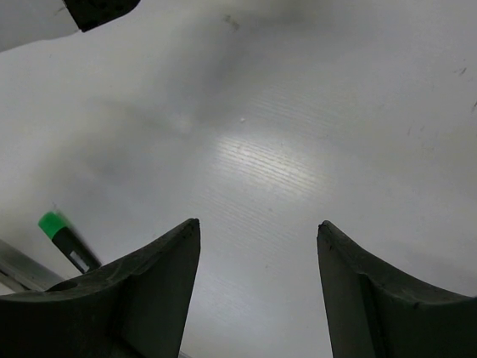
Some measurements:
Prompt: How far are the pincers' tips from the green-ended highlighter at pixel (53,223)? No need to be exact. Tell me briefly.
Response: Around 40 cm to the green-ended highlighter at pixel (53,223).

